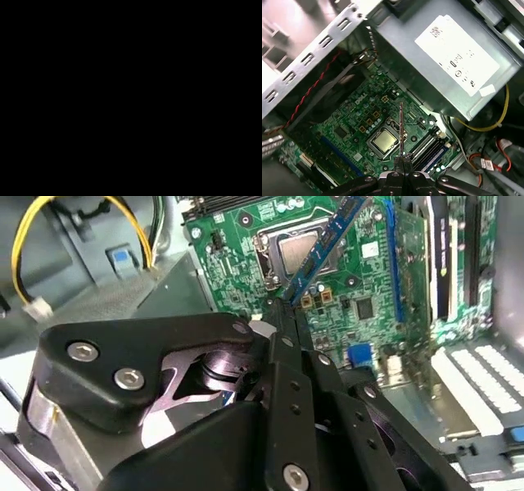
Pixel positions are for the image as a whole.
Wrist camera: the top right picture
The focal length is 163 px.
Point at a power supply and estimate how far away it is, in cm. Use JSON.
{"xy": [448, 61], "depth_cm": 15.9}
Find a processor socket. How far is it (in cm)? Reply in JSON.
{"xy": [385, 141], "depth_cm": 29.3}
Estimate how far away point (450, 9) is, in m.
0.159
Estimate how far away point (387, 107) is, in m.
0.300
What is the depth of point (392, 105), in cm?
30.0
